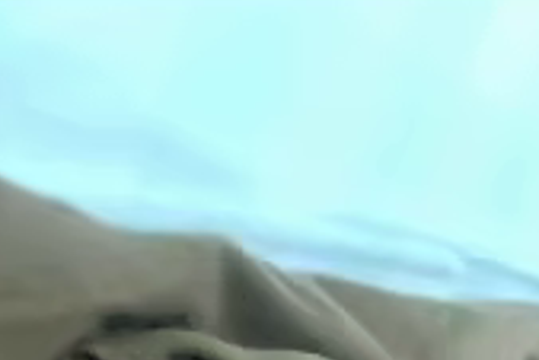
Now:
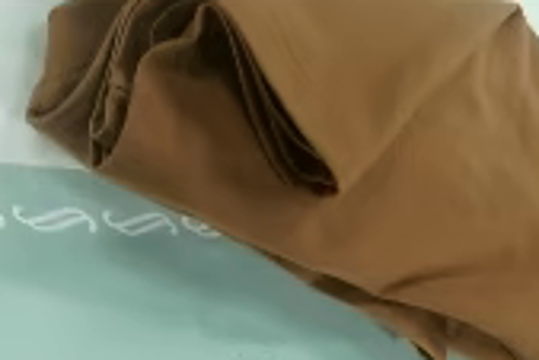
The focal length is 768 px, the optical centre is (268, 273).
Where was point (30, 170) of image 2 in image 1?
out of view
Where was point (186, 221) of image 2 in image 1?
out of view
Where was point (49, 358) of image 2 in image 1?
out of view
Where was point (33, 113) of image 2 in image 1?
out of view
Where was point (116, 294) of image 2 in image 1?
out of view
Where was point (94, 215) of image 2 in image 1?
out of view
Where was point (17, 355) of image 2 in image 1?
out of view
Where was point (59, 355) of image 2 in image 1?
out of view
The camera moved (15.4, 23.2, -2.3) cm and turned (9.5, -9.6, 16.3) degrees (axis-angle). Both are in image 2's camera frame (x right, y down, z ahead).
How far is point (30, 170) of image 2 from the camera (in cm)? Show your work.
Same point in image 1: out of view, so can't triangulate
Estimated depth ≈ 27.9 cm
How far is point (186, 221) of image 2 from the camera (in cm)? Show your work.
Same point in image 1: out of view, so can't triangulate
Estimated depth ≈ 31.7 cm
